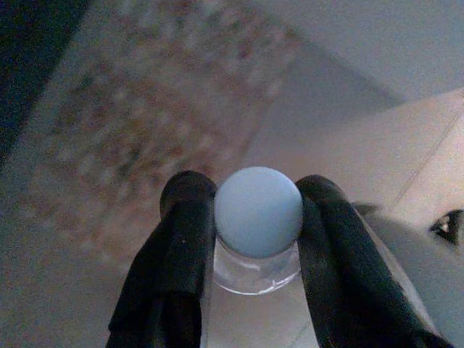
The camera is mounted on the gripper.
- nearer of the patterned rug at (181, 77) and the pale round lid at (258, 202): pale round lid
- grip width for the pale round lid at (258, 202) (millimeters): 26
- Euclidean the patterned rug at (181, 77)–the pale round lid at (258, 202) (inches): 24.8
